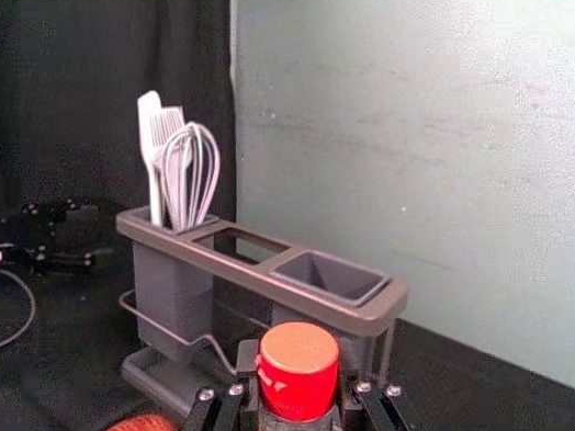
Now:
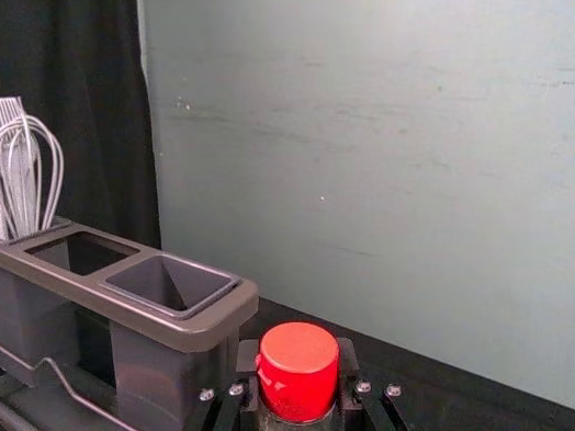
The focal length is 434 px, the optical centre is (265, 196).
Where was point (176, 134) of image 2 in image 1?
[259, 140]
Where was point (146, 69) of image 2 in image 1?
[234, 79]
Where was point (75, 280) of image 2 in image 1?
[247, 268]
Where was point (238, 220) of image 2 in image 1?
[315, 226]
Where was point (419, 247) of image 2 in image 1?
[503, 263]
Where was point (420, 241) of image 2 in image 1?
[505, 257]
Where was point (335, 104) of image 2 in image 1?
[423, 118]
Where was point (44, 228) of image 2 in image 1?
[199, 222]
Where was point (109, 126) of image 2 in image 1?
hidden
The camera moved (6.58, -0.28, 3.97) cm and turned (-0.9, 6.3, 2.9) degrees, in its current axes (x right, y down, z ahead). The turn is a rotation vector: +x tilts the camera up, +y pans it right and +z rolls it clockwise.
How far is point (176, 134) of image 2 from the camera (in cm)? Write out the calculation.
In image 1: (259, 140)
Lens distortion: small
Corrected for the turn = (259, 140) rotated by (0.9, -6.3, -2.9) degrees = (208, 134)
Shift in x = 208 - 176 = 32 px
Pixels from centre = 208 - 265 = -57 px
Depth = (focal length · move right - pixels from centre · move ahead) / shift = (434 · 6.58 - (-57) · 3.97) / 32 = (2855.72 - (-226.29)) / 32 = 3082.01 / 32 = 96.3 cm
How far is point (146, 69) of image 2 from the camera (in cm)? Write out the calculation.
In image 1: (234, 79)
Lens distortion: small
Corrected for the turn = (234, 79) rotated by (0.9, -6.3, -2.9) degrees = (179, 73)
Shift in x = 179 - 146 = 33 px
Pixels from centre = 179 - 265 = -86 px
Depth = (focal length · move right - pixels from centre · move ahead) / shift = (434 · 6.58 - (-86) · 3.97) / 33 = (2855.72 - (-341.42)) / 33 = 3197.14 / 33 = 96.9 cm
